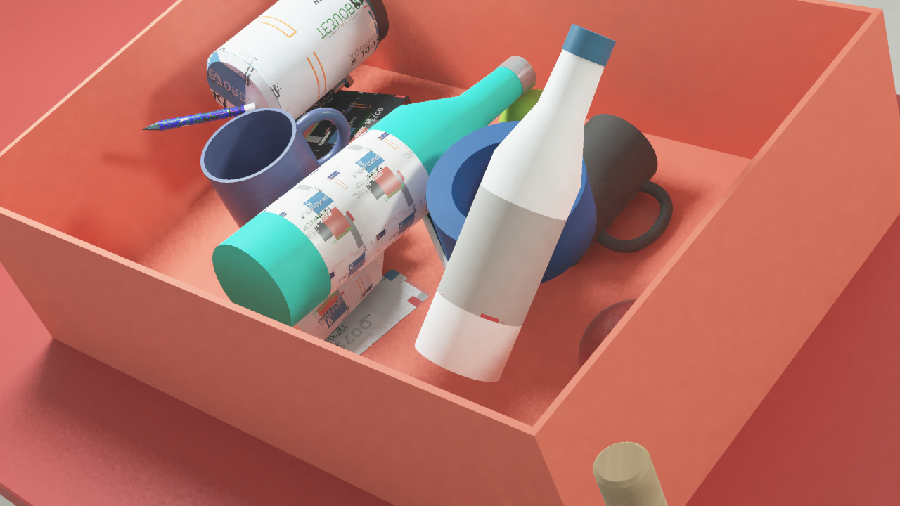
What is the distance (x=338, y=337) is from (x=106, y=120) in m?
0.29

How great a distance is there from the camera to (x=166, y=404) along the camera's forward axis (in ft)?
4.05

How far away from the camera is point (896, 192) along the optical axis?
1.12 meters

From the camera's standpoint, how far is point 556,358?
113.4 centimetres

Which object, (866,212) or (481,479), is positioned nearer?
(481,479)

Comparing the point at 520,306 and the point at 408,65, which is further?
the point at 408,65

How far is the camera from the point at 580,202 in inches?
41.35

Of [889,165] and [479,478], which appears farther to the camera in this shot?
[889,165]

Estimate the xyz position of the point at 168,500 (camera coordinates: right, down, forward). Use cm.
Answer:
(-20.9, 18.4, 115.6)

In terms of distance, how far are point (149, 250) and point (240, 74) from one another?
198mm

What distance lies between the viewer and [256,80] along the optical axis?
1.29 metres

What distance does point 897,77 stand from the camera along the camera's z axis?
2712 millimetres

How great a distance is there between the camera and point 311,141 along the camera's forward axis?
1356 millimetres

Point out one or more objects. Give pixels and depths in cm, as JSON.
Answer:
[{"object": "bottle", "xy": [515, 221], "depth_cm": 97.4}, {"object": "pen", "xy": [200, 118], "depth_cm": 130.1}]

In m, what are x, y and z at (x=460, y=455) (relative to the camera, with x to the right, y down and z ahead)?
(0.006, 0.123, 0.946)

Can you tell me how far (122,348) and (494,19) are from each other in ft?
1.35

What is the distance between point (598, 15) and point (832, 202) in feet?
0.88

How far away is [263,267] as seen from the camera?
1.04 meters
